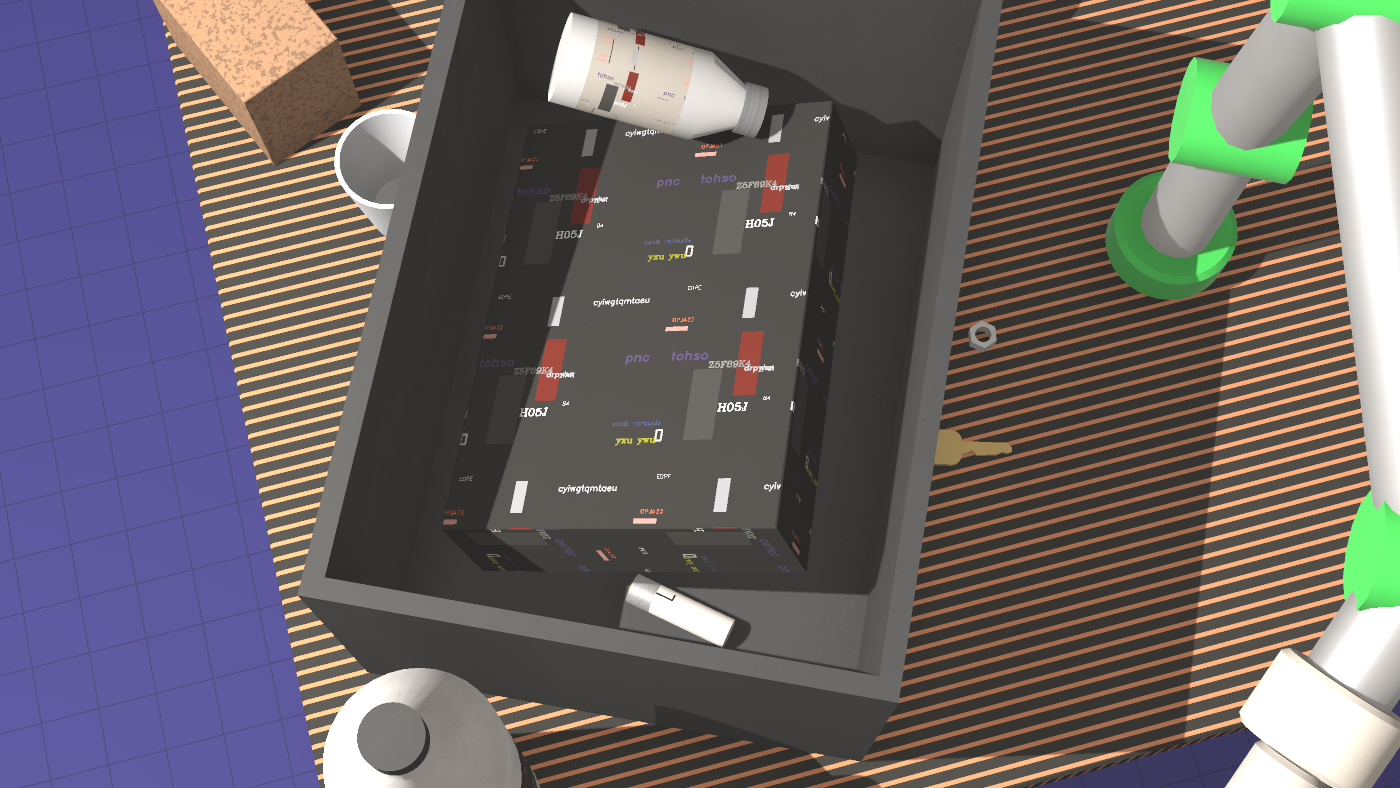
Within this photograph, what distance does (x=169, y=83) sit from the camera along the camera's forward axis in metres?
2.229

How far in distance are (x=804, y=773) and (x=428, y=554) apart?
0.263 m

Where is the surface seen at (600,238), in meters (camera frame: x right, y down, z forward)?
(-0.058, -0.091, 1.148)

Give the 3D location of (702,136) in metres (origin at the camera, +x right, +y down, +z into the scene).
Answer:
(0.001, -0.153, 1.160)

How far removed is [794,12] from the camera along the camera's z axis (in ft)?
3.673

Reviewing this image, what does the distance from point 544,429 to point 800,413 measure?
0.145m

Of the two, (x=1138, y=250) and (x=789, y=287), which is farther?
(x=1138, y=250)

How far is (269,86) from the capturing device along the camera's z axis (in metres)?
1.194

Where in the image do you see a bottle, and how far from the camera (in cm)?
(651, 82), 110.0 cm

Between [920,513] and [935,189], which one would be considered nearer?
[920,513]

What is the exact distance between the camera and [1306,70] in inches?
36.94

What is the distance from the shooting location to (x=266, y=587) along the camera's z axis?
2.049 metres

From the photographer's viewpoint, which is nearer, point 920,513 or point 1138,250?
point 920,513

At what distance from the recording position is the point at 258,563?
2056mm

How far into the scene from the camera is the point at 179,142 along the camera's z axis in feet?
7.237

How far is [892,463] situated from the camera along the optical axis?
3.843ft

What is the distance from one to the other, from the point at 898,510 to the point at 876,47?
28.6cm

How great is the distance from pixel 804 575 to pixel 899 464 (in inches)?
5.08
